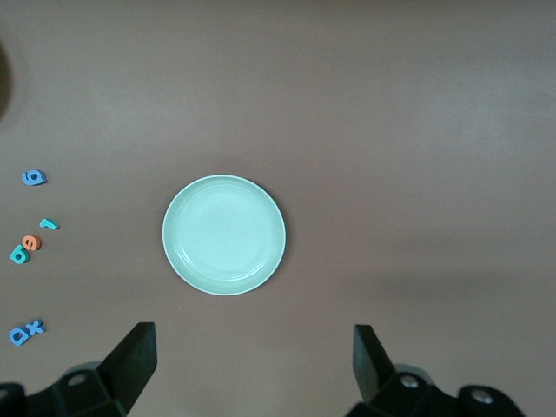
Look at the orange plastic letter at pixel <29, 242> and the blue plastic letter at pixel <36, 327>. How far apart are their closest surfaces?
roughly 0.132 m
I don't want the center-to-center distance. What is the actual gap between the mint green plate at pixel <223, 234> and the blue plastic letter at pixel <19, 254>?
roughly 0.248 m
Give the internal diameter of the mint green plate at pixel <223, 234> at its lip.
roughly 0.189 m
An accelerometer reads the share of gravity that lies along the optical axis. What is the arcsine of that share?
roughly 82 degrees
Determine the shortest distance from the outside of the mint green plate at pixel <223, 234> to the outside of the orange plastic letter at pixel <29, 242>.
roughly 0.223 m
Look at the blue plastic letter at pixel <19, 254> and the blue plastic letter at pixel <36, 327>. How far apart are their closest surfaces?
roughly 0.107 m
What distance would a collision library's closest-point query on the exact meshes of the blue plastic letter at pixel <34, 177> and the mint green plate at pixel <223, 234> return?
roughly 0.213 m
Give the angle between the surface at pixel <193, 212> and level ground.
roughly 13 degrees
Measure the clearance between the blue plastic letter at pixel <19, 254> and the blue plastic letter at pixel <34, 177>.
roughly 0.108 m
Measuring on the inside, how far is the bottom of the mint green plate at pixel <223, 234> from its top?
roughly 0.019 m
